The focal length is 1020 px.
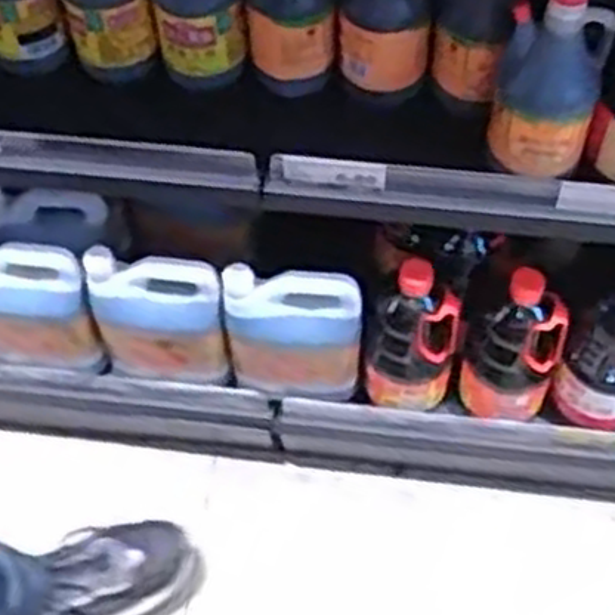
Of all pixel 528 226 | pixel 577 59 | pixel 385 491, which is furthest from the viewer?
pixel 385 491

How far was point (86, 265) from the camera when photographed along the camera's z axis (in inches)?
42.97

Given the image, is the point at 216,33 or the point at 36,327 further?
the point at 36,327

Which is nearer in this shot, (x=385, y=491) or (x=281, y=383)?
(x=281, y=383)

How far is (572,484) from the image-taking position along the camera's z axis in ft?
4.12

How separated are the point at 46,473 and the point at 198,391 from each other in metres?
0.28

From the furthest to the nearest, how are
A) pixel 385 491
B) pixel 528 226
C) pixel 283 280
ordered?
pixel 385 491
pixel 283 280
pixel 528 226

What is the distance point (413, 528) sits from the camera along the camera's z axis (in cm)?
129.1

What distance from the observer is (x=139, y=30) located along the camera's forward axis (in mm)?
943

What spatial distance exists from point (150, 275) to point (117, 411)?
26.1 cm

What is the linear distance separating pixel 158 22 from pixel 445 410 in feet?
1.78

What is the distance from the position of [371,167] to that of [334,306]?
8.30 inches

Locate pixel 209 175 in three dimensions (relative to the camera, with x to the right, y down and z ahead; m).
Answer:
(-0.091, -0.123, 0.939)

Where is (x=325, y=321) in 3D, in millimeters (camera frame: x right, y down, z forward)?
(20, 13, 1086)

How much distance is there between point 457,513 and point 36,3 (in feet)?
2.57

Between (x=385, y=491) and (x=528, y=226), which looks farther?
(x=385, y=491)

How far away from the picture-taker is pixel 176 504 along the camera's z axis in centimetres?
134.5

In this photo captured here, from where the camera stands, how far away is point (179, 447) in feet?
4.43

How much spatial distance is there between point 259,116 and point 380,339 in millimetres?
283

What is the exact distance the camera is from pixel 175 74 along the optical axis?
97.6 centimetres

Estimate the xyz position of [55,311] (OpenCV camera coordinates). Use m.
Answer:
(-0.275, 0.002, 1.129)

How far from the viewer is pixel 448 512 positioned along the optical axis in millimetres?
1299

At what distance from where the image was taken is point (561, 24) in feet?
2.53
